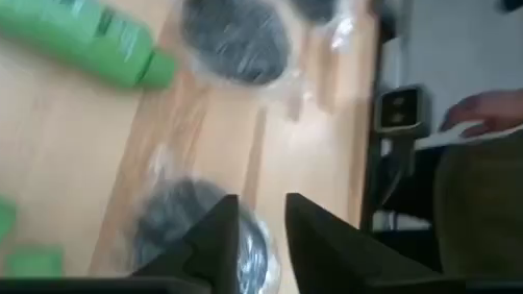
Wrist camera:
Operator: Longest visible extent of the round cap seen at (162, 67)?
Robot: 0.02 metres.
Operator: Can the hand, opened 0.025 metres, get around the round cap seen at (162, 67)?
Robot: Yes.
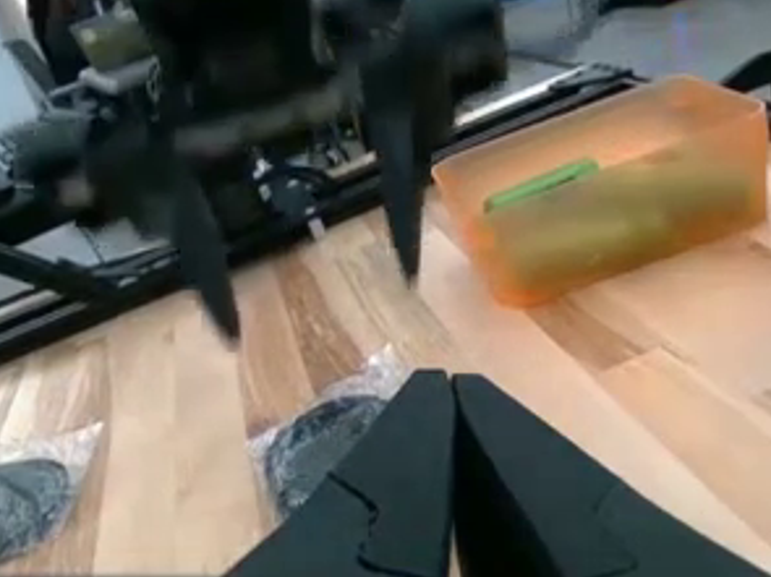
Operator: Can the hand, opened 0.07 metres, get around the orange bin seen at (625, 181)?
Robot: No.
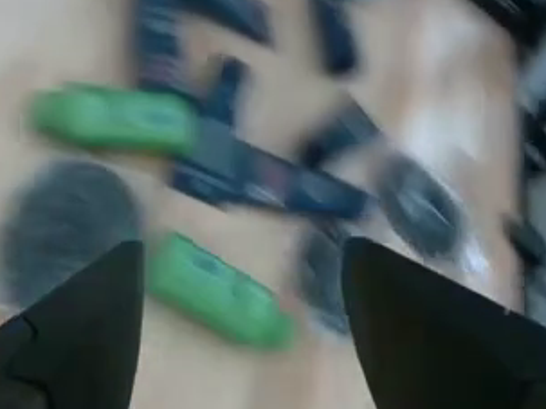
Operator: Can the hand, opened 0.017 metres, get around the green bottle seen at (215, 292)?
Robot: No.
